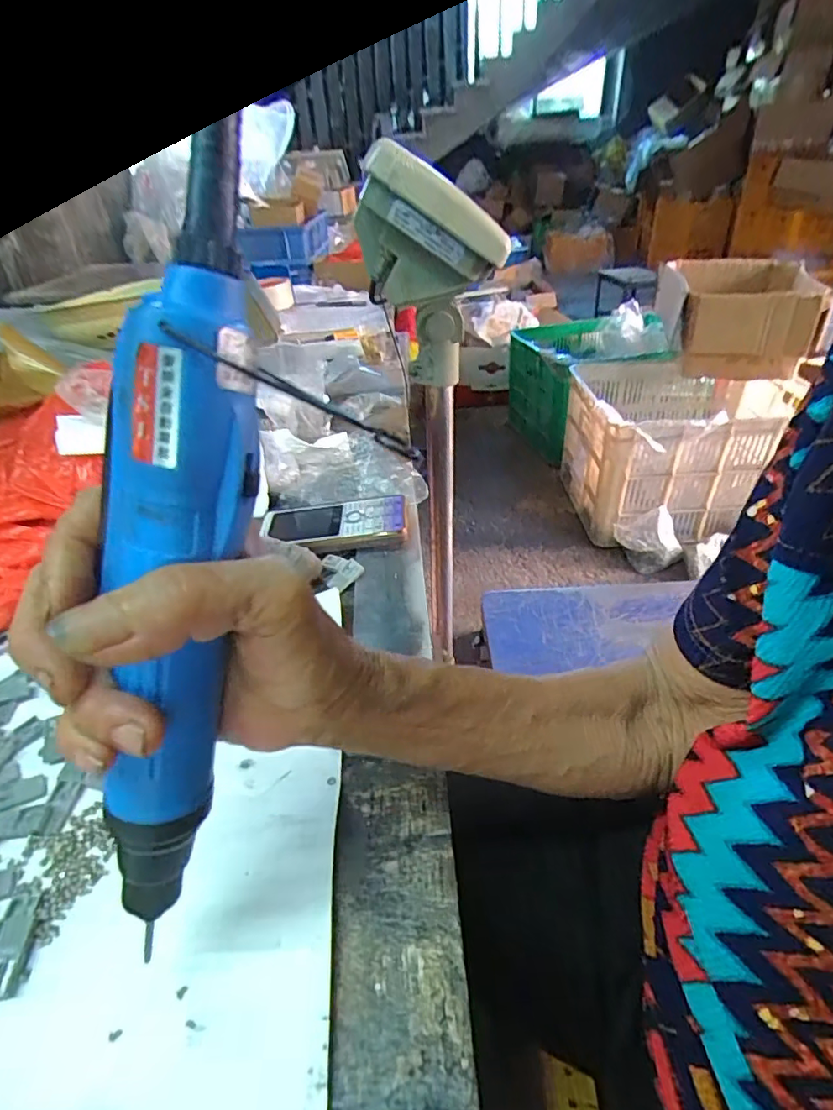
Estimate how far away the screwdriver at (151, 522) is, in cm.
16.6
